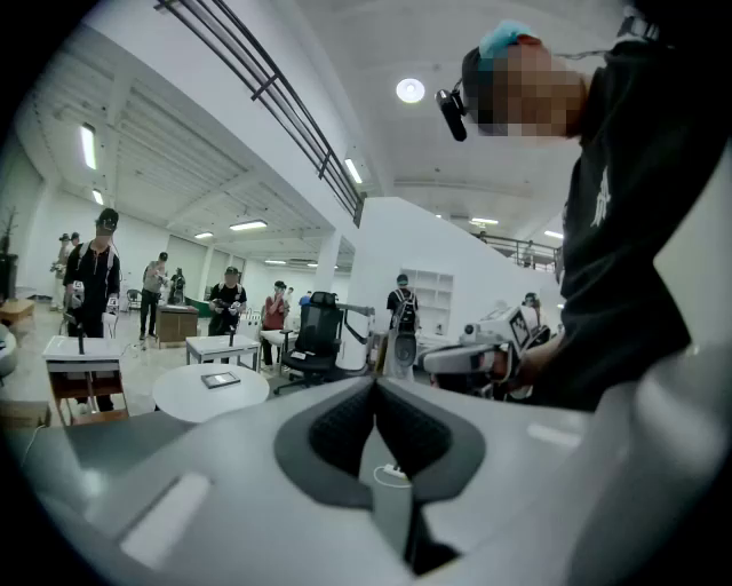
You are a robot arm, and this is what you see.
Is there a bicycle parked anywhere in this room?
No, I don't see a bicycle in the room.

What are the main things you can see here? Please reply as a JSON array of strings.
["people", "office chair", "round table", "desks", "ceiling lights", "railing", "shelves", "gripper jaws"]

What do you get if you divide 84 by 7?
Dividing 84 by 7 gives 12.

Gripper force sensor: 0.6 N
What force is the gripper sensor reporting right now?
The gripper force sensor is reporting 0.6 N.

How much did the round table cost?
I can't tell what the round table cost from a photo.

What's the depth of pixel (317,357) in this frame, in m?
about 1.87 metres

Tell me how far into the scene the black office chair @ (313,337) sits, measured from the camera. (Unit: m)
about 2.06 metres

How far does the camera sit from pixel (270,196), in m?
about 2.47 metres

